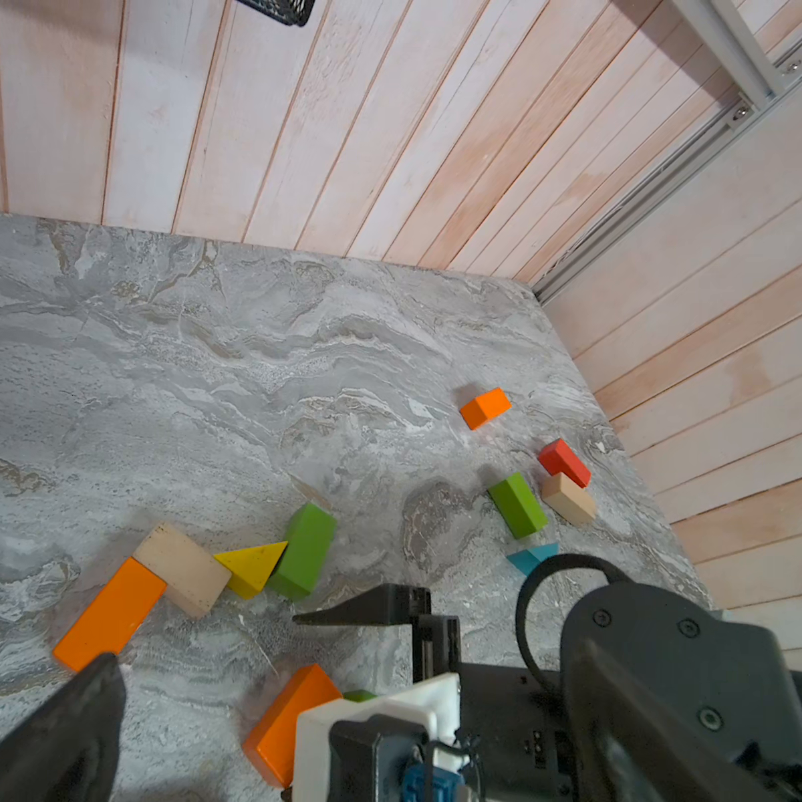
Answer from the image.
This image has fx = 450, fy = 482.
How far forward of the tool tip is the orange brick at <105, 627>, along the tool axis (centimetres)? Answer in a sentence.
The gripper's remaining advance to be level with the orange brick at <105, 627> is 11.2 centimetres.

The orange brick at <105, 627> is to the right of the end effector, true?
No

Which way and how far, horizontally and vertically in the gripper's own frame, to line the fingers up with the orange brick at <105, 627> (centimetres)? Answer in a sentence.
In the gripper frame, pointing the fingers straight at the orange brick at <105, 627> calls for a shift of 13.5 centimetres to the left and 12.8 centimetres down.

